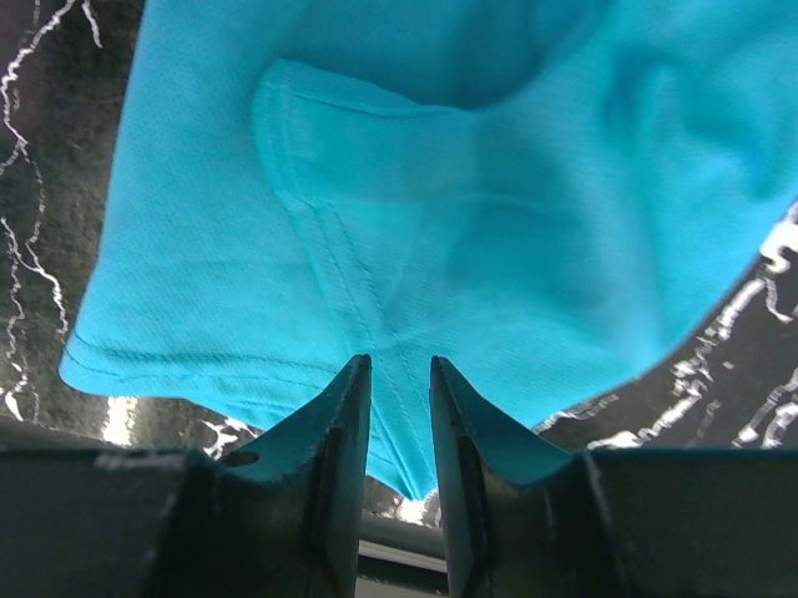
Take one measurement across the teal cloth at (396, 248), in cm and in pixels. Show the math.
True span ≈ 19.6 cm
Opposite edges: (101, 248), (756, 248)
Apparent span = 756 - 101 = 655 px
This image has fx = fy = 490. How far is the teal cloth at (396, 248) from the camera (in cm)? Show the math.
Distance from the camera = focal length * true span / apparent span = 490 * 19.6 / 655 = 14.7 cm
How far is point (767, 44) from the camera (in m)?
0.131
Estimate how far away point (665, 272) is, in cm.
14.9
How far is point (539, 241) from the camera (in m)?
0.149
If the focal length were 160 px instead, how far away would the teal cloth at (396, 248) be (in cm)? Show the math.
Distance from the camera = focal length * true span / apparent span = 160 * 19.6 / 655 = 4.8 cm
